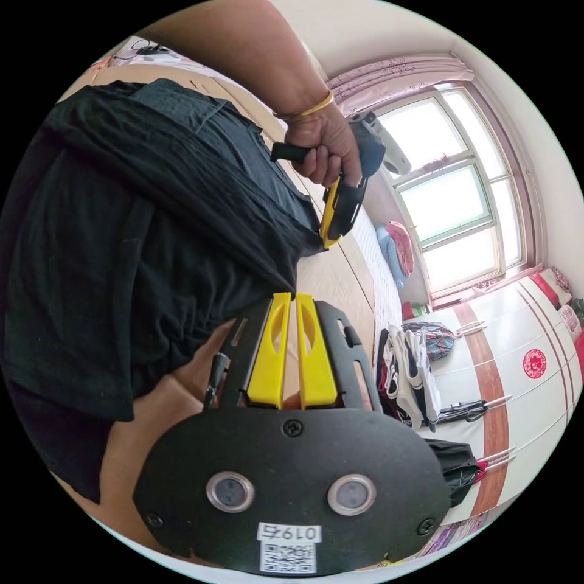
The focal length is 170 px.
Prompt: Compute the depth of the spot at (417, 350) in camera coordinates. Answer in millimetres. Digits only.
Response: 541

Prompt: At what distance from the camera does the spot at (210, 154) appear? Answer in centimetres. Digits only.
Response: 21.5

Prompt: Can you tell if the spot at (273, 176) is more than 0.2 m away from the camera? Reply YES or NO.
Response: YES.

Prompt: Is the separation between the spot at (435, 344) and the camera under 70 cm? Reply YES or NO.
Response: NO.

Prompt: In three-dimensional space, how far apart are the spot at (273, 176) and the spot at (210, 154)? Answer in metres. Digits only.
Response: 0.189

